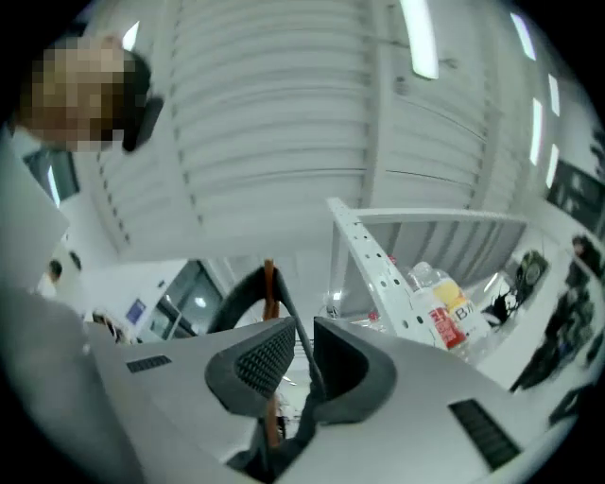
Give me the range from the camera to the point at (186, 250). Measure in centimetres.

139.6 centimetres

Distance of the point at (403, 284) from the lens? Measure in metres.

0.168 metres

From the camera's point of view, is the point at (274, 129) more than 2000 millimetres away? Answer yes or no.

No

